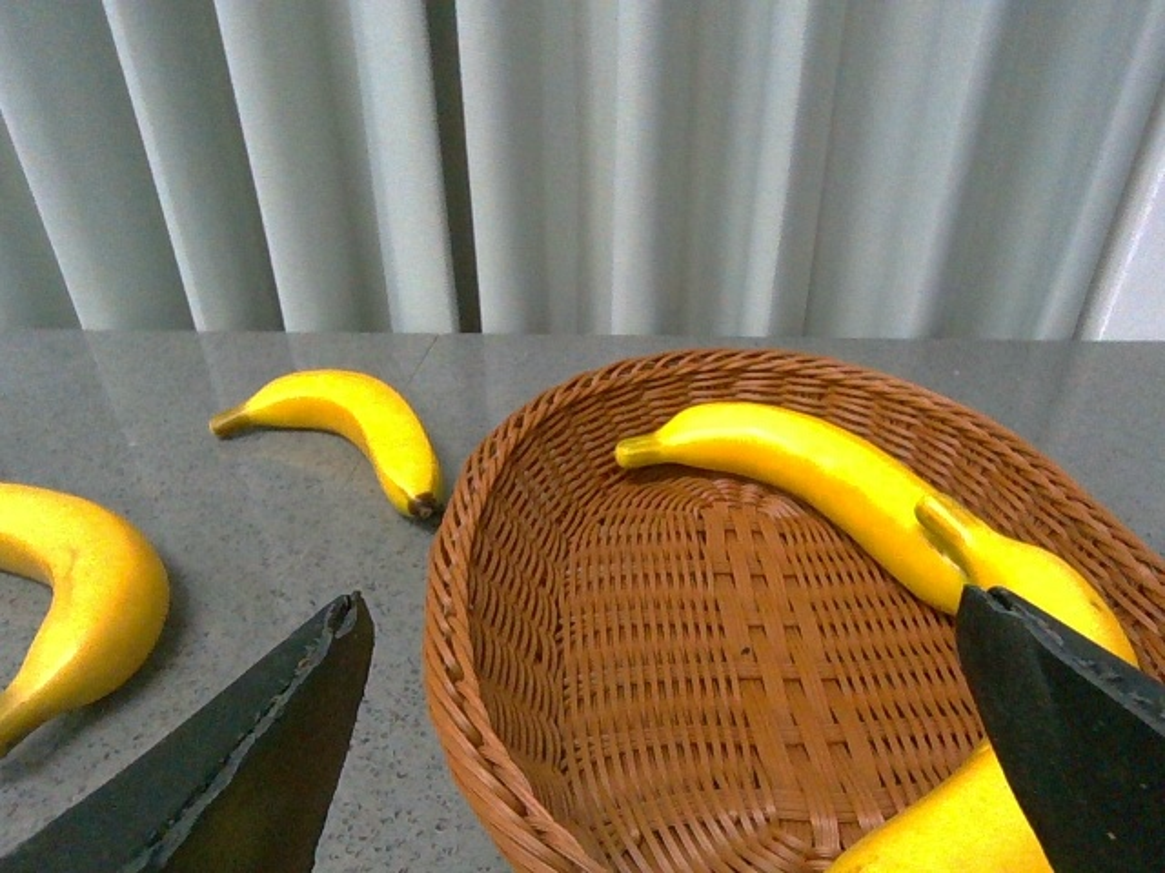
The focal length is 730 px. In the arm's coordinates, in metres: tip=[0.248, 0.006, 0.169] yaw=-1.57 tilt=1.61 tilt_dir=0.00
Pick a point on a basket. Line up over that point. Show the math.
Basket: at (681, 681)
Going straight down, the gripper lands: below the picture
Offset right in the picture ~ 0.025 m
Offset up in the picture ~ 0.123 m
Picture right, in the arm's axes = (cos(yaw), sin(yaw)) = (cos(-1.57), sin(-1.57)) = (0.001, -1.000)
Picture up, in the arm's axes = (-sin(yaw), cos(yaw)) = (1.000, 0.001)
Move = offset right * picture right + offset up * picture up = 0.025 * (0.001, -1.000) + 0.123 * (1.000, 0.001) = (0.123, -0.025) m
New position = tip + move = (0.248, 0.006) + (0.123, -0.025) = (0.371, -0.019) m
Distance to move = sqrt(0.123**2 + (-0.025)**2) = 0.126 m
Already lined up (within 0.02 m)? 0.126 >= 0.02, so no
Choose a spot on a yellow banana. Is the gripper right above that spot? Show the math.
Yellow banana: at (952, 544)
Going straight down, the gripper lands: below the picture
Offset right in the picture ~ 0.132 m
Offset up in the picture ~ 0.151 m
Picture right, in the arm's axes = (cos(yaw), sin(yaw)) = (cos(-1.57), sin(-1.57)) = (0.001, -1.000)
Picture up, in the arm's axes = (-sin(yaw), cos(yaw)) = (1.000, 0.001)
Move = offset right * picture right + offset up * picture up = 0.132 * (0.001, -1.000) + 0.151 * (1.000, 0.001) = (0.151, -0.132) m
New position = tip + move = (0.248, 0.006) + (0.151, -0.132) = (0.399, -0.126) m
Distance to move = sqrt(0.151**2 + (-0.132)**2) = 0.201 m
Lined up (within 0.02 m)? 0.201 >= 0.02, so no
